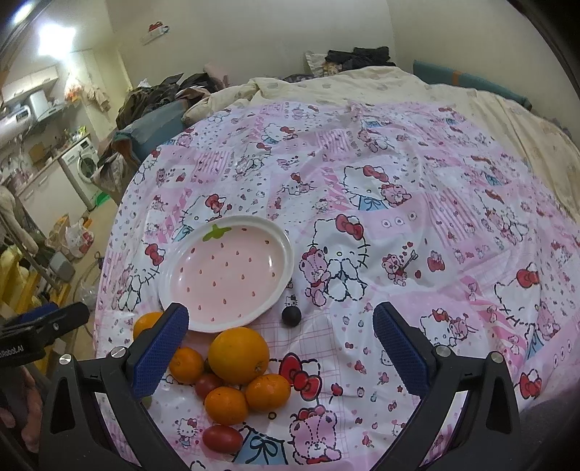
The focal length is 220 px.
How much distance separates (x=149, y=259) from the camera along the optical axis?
32.8 centimetres

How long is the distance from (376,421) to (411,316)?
0.386 feet

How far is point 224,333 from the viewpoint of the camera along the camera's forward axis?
0.204 meters

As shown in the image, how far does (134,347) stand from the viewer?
0.067m

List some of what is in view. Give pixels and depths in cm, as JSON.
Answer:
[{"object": "dark plum", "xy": [291, 316], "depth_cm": 24.1}, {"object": "pink cloth", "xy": [417, 225], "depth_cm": 28.1}, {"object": "cream quilt", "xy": [363, 87], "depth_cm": 89.8}, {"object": "pink strawberry-pattern plate", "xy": [279, 290], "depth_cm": 25.3}]

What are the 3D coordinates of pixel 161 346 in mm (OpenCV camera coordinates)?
(-51, 45, 78)

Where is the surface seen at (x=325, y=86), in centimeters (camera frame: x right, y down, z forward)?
(24.4, -85.3, 100.6)

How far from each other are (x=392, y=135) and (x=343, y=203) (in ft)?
0.990

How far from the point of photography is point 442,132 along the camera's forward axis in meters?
0.467

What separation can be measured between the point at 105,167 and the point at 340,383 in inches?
38.51

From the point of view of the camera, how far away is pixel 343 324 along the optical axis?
8.76 inches

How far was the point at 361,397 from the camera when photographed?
16.3 cm

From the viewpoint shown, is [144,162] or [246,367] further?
[144,162]

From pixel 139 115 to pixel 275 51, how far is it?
103.5 centimetres

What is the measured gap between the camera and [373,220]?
12.32 inches

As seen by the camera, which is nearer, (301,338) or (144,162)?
(301,338)

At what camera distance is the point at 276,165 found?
477mm
